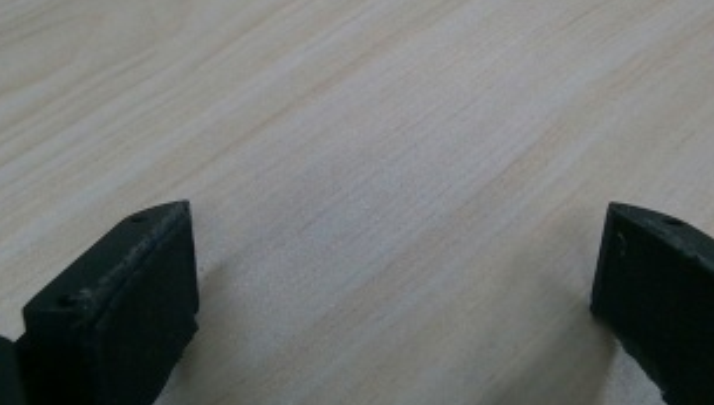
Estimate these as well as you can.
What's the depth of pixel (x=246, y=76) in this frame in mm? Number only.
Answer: 135
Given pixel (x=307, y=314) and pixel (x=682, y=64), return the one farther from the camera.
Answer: pixel (x=682, y=64)
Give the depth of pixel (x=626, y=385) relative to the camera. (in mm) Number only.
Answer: 98
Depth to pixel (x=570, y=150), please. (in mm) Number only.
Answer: 125
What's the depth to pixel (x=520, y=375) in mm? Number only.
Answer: 101
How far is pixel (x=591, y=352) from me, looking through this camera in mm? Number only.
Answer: 103
